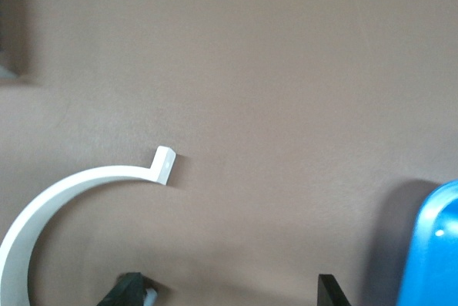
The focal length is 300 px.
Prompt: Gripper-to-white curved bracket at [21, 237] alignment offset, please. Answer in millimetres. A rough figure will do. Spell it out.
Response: Left one hundred forty-five millimetres; up eighteen millimetres.

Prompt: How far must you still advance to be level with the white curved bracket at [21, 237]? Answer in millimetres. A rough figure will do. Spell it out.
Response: Thirty-nine millimetres.

